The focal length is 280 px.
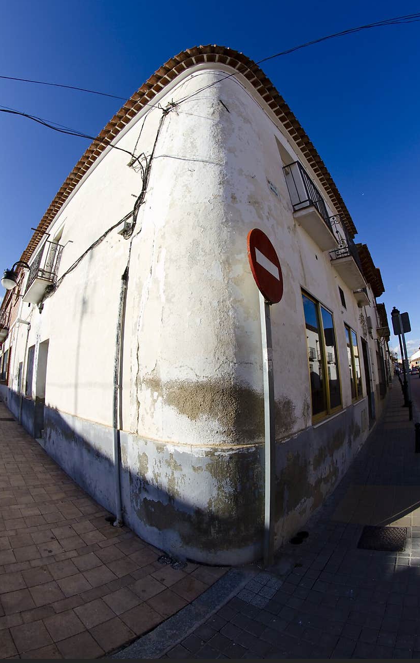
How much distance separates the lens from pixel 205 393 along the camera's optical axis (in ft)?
9.72

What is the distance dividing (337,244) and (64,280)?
636 centimetres

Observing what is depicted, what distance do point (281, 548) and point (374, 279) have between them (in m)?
14.3

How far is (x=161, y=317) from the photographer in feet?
11.0

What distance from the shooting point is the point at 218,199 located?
3.44m

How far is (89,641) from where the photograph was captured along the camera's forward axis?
1959 millimetres

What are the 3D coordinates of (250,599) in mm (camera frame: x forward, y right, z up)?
(2346, 348, -2273)

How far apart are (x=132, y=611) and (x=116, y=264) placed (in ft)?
13.6

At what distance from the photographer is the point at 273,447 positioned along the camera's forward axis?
289cm

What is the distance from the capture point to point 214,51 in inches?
173

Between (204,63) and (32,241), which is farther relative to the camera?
(32,241)

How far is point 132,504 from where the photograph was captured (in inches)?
134

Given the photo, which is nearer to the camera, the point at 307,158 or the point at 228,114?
the point at 228,114

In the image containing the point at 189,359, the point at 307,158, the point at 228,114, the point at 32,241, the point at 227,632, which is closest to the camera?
the point at 227,632

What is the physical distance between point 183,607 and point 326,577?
53.6 inches

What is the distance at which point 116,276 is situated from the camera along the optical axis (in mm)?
4495

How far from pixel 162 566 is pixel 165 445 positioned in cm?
114

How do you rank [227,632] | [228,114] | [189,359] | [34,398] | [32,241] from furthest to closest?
1. [32,241]
2. [34,398]
3. [228,114]
4. [189,359]
5. [227,632]

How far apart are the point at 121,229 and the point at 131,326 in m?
1.62

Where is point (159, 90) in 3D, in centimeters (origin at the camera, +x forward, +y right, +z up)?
(491, -85, 407)

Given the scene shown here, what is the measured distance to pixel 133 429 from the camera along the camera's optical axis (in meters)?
3.53

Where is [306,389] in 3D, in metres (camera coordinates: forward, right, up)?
(4.07, 1.40, -0.84)

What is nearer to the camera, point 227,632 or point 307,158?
point 227,632
